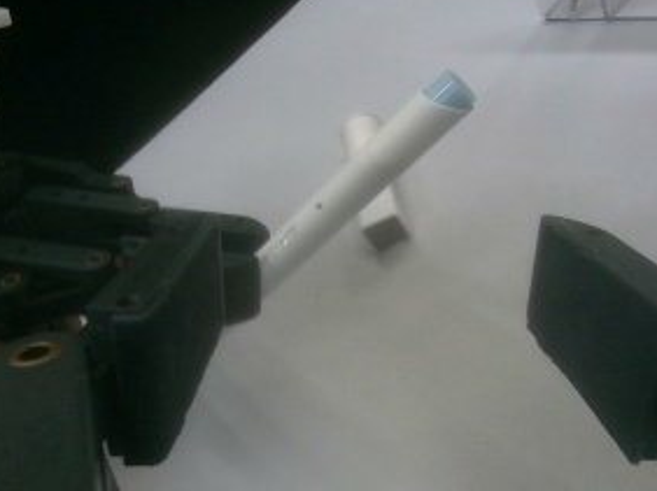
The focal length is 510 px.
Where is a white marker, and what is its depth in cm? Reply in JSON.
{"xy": [441, 103], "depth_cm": 13.1}
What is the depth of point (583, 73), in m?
0.257
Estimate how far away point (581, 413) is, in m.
0.154
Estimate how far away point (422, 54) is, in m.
0.353
